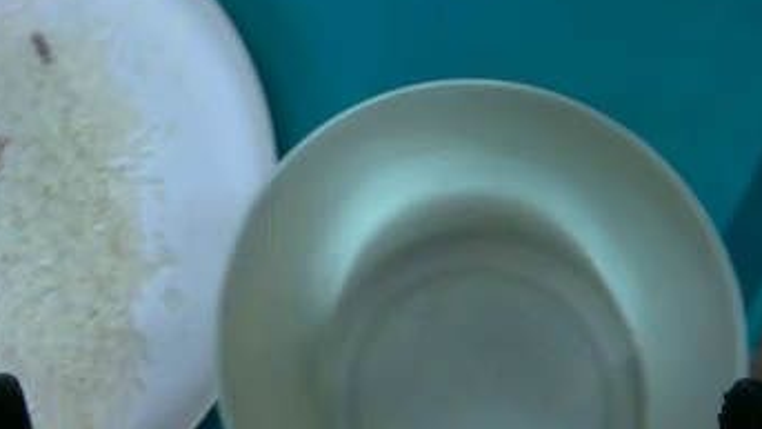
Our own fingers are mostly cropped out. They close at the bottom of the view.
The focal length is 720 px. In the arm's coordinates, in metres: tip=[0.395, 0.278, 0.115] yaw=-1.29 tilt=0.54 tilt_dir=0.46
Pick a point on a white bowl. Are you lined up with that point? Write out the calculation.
White bowl: at (483, 352)
Going straight down, the gripper lands at: (414, 314)
Offset right in the picture: about 0.019 m
Offset up in the picture: about -0.011 m
Picture right, in the arm's axes = (cos(yaw), sin(yaw)) = (cos(-1.29), sin(-1.29)) = (0.277, -0.961)
Picture up, in the arm's axes = (-sin(yaw), cos(yaw)) = (0.961, 0.277)
Move = offset right * picture right + offset up * picture up = 0.019 * (0.277, -0.961) + (-0.011) * (0.961, 0.277) = (-0.005, -0.021) m
Goal = tip + move = (0.395, 0.278) + (-0.005, -0.021) = (0.390, 0.257) m
Distance to move = sqrt((-0.005)^2 + (-0.021)^2) = 0.022 m
Lined up (within 0.02 m)? 0.022 >= 0.02, so no
